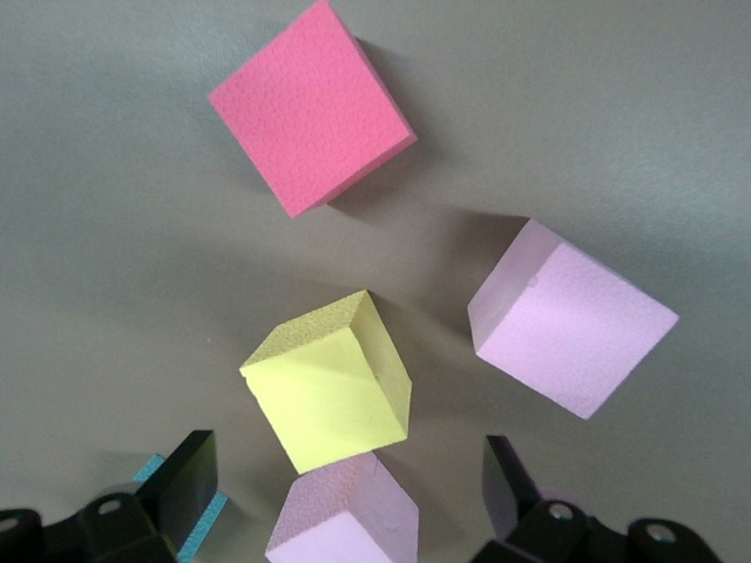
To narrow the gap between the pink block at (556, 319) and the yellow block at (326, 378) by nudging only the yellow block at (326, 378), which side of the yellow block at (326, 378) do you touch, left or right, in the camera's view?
left

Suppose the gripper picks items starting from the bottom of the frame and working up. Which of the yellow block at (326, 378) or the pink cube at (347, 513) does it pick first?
the pink cube

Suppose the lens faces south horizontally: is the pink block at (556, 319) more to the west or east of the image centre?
west

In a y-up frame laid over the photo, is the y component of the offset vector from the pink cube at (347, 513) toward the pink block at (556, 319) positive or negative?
positive

